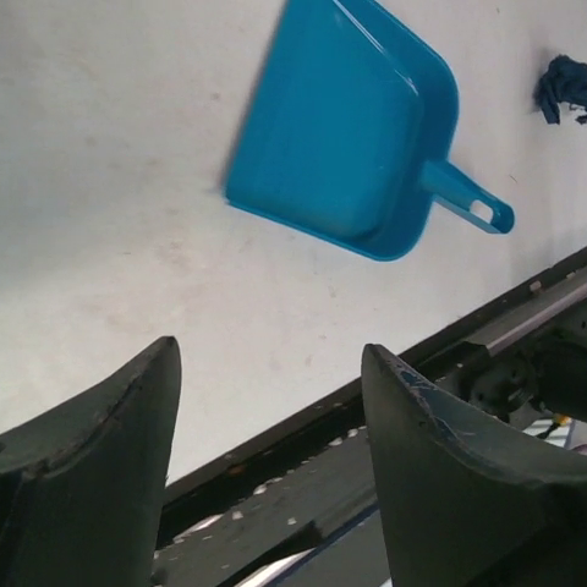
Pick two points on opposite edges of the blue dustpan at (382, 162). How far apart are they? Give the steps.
True size: about 11.5 cm
Endpoints: (352, 250), (424, 44)
Size in pixels = sqrt((424 - 352)^2 + (250 - 44)^2) = 218 px
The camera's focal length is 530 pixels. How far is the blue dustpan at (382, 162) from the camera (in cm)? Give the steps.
Distance = focal length * true size / size in pixels = 530 * 11.5 / 218 = 28.0 cm
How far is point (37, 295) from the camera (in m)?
0.205
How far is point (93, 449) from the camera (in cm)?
7.9
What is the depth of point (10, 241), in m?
0.197
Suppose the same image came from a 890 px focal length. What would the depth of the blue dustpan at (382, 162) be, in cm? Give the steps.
Distance = focal length * true size / size in pixels = 890 * 11.5 / 218 = 46.9 cm
